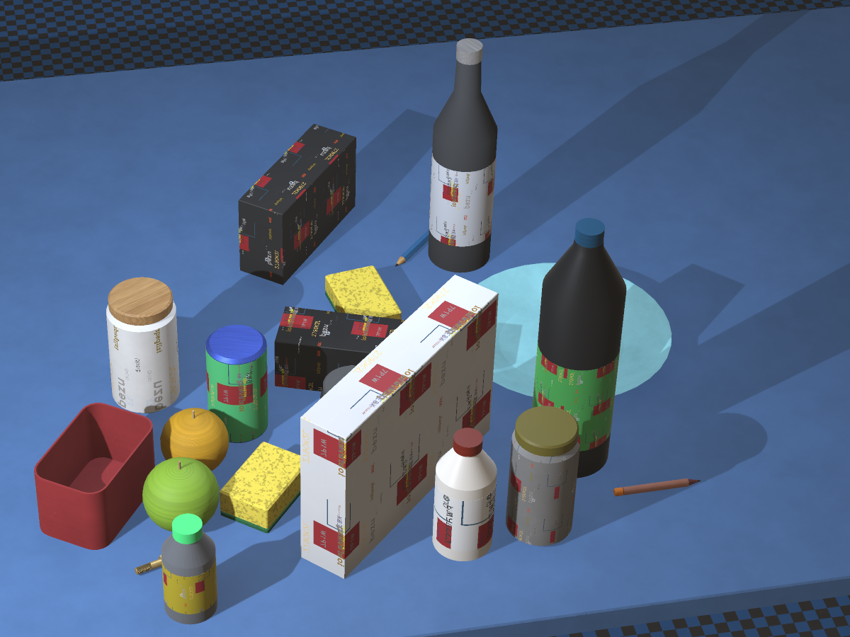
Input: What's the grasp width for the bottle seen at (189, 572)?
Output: 0.05m
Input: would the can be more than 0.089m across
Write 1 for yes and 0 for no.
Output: 0
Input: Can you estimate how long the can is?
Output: 0.13m
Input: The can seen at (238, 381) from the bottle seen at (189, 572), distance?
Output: 0.27m
